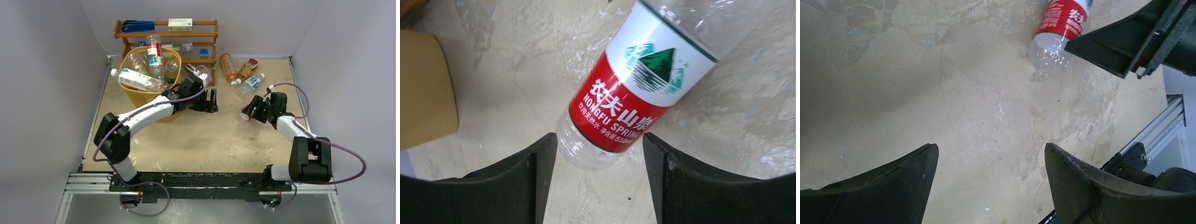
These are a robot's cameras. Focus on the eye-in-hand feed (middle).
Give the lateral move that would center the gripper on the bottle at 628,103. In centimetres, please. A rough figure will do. 2 cm to the right
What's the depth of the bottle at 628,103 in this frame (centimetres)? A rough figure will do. 12 cm
